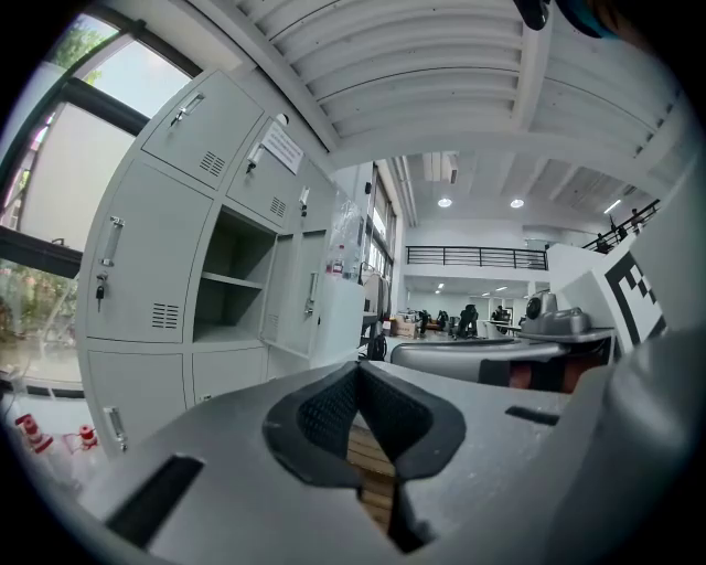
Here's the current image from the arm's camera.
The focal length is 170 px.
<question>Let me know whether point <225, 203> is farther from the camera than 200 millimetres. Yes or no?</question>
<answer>Yes</answer>
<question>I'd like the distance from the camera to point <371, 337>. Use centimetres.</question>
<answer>Approx. 215.7 centimetres</answer>
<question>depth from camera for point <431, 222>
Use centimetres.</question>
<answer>Approx. 644.1 centimetres</answer>
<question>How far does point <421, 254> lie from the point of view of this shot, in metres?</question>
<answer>Approx. 6.445 metres</answer>
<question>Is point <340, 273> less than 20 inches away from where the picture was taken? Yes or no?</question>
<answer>No</answer>
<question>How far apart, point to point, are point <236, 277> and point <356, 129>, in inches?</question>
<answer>Approx. 73.7 inches</answer>
